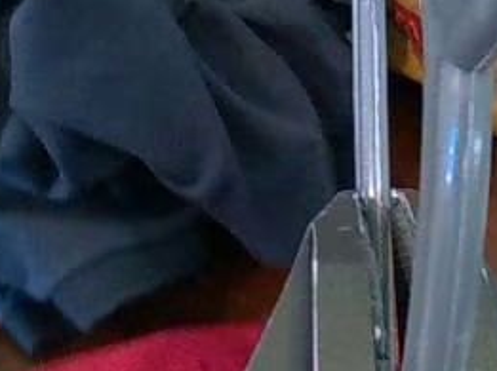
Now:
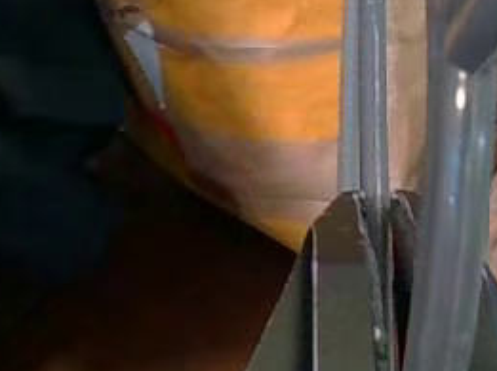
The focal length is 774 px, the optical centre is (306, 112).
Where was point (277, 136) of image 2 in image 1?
out of view
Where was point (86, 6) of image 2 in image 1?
out of view
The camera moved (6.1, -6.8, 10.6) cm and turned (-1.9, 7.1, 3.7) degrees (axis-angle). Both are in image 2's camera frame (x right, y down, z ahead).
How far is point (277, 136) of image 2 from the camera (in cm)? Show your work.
Same point in image 1: out of view, so can't triangulate
Estimated depth ≈ 28.1 cm
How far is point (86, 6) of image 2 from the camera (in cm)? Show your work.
Same point in image 1: out of view, so can't triangulate
Estimated depth ≈ 28.6 cm
